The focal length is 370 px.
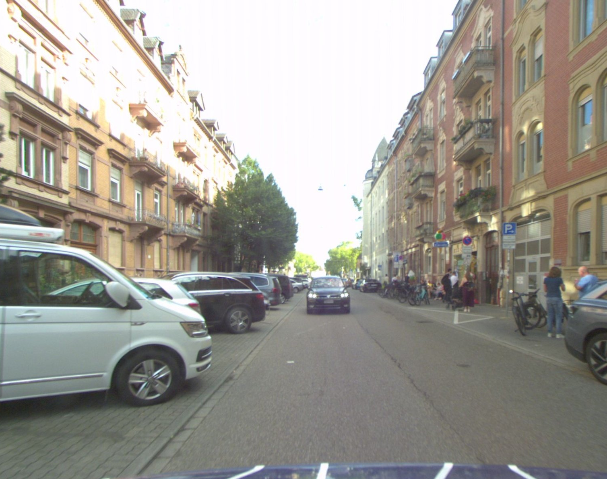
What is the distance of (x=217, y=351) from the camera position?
8013 millimetres

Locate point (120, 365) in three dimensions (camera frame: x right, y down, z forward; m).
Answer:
(-2.06, 1.44, 4.15)

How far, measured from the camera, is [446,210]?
24.2 metres

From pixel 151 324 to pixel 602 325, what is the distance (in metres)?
5.84

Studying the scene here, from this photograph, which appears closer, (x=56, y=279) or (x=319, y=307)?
(x=56, y=279)

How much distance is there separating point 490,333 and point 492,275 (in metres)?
9.16

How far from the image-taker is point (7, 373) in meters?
3.65

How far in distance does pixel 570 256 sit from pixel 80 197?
21.1 metres

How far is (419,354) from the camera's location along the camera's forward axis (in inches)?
292

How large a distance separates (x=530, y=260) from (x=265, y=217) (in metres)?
27.6

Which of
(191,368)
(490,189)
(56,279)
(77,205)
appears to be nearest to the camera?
(56,279)

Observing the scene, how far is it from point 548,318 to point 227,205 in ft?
105

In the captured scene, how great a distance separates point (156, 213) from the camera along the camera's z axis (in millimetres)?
28213

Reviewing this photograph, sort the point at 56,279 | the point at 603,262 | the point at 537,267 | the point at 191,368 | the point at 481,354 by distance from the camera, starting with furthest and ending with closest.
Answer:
the point at 537,267 > the point at 603,262 > the point at 481,354 > the point at 191,368 > the point at 56,279

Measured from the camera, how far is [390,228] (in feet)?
143

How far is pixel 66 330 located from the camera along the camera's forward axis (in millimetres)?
3971

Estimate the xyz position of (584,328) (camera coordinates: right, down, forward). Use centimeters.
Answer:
(389, 123, 471)

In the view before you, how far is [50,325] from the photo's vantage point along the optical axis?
3.88 m

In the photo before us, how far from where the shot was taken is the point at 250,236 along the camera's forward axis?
112ft

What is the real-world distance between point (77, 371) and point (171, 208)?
2685 cm

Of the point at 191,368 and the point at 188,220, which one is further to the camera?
the point at 188,220

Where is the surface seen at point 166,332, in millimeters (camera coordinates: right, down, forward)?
(-1660, 1145, 4476)

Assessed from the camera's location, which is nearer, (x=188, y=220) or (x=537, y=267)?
(x=537, y=267)
